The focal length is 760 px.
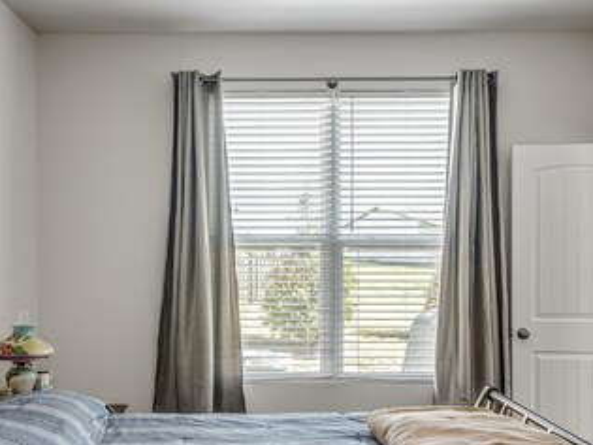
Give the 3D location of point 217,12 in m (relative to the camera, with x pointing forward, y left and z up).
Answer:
(4.25, 0.42, 1.13)

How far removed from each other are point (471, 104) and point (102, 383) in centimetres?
274

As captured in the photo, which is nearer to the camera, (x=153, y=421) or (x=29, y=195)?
(x=153, y=421)

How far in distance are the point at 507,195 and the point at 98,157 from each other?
246 cm

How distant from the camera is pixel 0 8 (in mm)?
4098

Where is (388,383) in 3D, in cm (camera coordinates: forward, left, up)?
(447, -55, -97)

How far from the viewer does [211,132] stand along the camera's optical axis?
452 centimetres

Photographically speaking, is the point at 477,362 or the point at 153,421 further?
the point at 477,362

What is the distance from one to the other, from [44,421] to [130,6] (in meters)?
2.45

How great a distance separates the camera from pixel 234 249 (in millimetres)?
4488

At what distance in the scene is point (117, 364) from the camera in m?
4.53

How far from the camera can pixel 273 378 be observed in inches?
177

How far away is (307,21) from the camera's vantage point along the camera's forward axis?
174 inches

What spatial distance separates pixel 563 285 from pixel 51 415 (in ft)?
9.80

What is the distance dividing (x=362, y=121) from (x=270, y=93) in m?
0.58

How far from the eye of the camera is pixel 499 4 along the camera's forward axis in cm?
413

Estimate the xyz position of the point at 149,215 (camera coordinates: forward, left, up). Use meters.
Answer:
(4.58, 0.87, 0.03)

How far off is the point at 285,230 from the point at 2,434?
2.53 m

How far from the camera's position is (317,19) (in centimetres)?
438

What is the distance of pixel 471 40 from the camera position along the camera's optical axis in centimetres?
460
